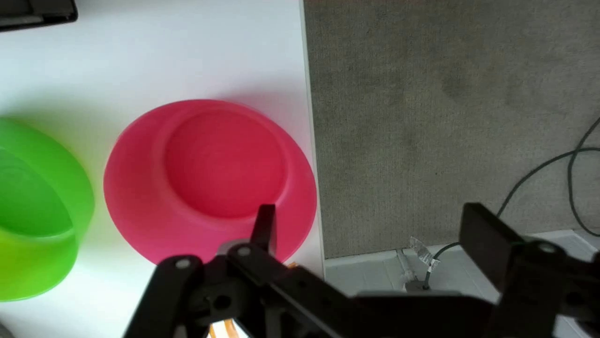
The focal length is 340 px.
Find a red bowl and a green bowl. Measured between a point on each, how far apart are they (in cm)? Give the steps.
Red bowl: pixel (211, 169), depth ≈ 23.6 cm
Green bowl: pixel (40, 211), depth ≈ 24.7 cm
Offset across the image ≈ 12.9 cm
Depth offset = 24.7 − 23.6 = 1.1 cm
Distance = √(offset across the image² + depth offset²) = √(12.9² + 1.1²) = 12.9 cm
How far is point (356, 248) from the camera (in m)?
1.198
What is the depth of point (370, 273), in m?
1.118
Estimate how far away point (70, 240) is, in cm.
24.4
